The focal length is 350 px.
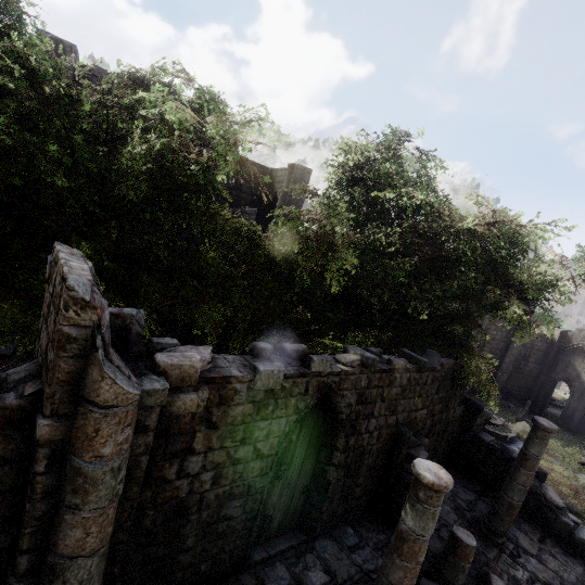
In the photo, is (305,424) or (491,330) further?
(491,330)

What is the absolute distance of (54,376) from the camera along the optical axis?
3.51 m

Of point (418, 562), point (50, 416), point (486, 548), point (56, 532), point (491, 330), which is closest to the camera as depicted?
point (50, 416)

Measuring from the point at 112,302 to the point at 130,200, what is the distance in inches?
116

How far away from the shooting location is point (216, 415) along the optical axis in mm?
5531

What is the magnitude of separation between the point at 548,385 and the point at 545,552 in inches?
1277

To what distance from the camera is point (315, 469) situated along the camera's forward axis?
27.4 feet

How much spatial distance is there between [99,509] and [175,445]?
50.8 inches

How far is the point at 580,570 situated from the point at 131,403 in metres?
14.4

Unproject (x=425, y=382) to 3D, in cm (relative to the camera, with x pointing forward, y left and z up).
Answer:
(1028, -387, -261)

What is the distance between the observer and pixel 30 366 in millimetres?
4085

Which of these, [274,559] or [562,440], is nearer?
[274,559]

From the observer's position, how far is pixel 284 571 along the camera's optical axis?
7607mm

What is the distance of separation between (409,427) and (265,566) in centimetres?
532

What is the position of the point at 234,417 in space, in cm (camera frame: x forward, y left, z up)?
(581, 97, -208)

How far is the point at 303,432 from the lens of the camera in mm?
7693

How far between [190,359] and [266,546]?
5740mm

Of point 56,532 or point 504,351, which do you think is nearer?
point 56,532

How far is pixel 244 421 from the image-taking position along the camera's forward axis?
19.7ft

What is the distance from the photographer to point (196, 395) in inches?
201

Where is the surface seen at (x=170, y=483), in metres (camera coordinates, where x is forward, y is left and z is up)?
(5.41, 1.90, -2.98)

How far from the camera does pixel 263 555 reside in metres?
7.69

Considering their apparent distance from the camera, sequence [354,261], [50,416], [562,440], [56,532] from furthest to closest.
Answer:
[562,440]
[354,261]
[56,532]
[50,416]
